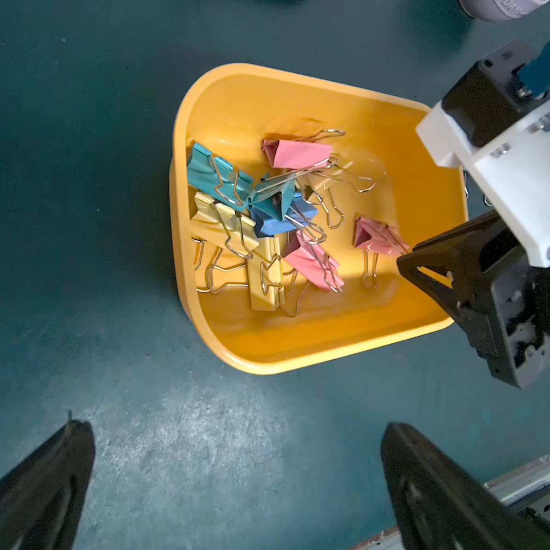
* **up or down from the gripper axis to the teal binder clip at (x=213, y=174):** up
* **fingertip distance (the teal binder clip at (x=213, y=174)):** 6.4 in
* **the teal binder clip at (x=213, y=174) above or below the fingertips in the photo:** above
